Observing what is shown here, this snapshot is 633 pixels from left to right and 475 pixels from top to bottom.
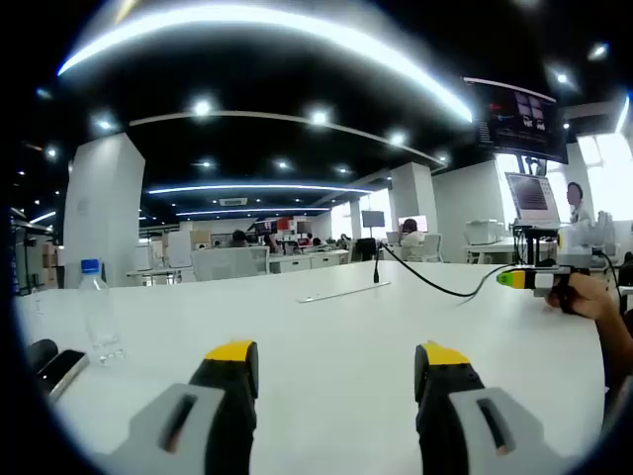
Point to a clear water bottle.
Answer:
[99, 315]

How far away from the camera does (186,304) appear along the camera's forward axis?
18.84 inches

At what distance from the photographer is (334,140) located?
3662mm

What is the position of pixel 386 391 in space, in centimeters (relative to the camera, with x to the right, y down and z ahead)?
(5.1, 13.8, 15.6)

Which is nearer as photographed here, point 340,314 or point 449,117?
point 340,314

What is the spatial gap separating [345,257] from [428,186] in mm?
2888

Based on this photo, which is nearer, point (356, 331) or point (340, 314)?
point (356, 331)

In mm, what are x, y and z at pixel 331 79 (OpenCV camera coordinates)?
(6, -2068, 2029)

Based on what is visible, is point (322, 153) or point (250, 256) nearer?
point (250, 256)

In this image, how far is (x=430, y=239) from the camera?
308.6 centimetres

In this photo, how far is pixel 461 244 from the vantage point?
4.605 meters

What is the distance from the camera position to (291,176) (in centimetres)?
518.7

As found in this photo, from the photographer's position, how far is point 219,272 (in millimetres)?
1060

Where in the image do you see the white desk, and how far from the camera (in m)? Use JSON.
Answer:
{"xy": [297, 336], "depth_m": 0.302}

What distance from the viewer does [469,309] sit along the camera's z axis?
31.1cm

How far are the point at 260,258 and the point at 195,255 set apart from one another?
0.497 meters

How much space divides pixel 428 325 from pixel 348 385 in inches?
7.04

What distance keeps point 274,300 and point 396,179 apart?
4.612m

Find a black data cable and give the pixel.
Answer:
[435, 286]

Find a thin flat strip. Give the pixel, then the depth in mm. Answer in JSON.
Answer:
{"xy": [341, 292], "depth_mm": 573}

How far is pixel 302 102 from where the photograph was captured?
8.035 ft
